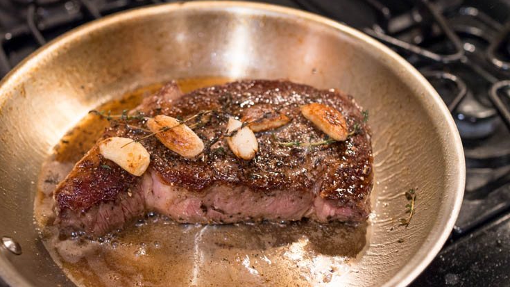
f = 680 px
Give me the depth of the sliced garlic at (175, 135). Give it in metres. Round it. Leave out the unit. 0.40
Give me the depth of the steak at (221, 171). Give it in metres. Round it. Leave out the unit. 0.40
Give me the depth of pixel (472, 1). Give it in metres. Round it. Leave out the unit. 0.56
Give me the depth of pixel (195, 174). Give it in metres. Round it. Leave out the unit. 0.40
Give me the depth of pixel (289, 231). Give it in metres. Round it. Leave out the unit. 0.41
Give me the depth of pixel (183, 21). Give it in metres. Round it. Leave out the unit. 0.49
